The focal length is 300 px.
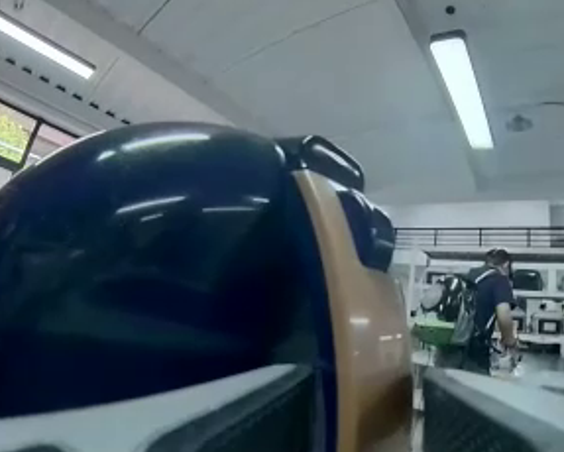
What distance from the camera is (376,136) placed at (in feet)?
9.051

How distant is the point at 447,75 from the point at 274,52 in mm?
1271

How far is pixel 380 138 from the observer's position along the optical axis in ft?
9.117

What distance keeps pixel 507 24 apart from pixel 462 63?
466 mm

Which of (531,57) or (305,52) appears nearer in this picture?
(531,57)

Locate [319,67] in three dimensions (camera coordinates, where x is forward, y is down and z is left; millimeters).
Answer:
(2098, -1198, -234)

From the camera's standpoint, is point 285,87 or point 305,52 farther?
point 285,87

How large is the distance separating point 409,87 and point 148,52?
2.110 metres

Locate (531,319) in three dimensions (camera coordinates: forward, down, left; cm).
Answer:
(203.1, 90.1, -223.3)

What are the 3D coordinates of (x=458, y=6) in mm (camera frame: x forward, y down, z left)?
(1241, -1265, -912)

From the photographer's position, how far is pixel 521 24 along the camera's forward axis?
1147 millimetres

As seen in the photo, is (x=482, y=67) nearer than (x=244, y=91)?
Yes

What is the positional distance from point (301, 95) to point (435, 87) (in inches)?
45.05

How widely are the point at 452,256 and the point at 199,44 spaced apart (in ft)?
10.220

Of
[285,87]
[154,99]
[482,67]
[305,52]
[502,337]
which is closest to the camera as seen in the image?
[502,337]

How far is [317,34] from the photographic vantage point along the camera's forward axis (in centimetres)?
178.6

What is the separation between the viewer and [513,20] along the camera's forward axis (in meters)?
1.149

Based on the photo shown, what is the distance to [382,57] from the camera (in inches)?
71.07

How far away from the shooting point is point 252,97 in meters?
2.693

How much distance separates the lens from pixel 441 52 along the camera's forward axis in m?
1.248

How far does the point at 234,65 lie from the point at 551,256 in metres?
3.358

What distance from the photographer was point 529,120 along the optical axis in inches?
57.06

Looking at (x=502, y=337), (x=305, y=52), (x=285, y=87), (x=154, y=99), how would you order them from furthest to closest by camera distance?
(x=154, y=99) > (x=285, y=87) > (x=305, y=52) > (x=502, y=337)
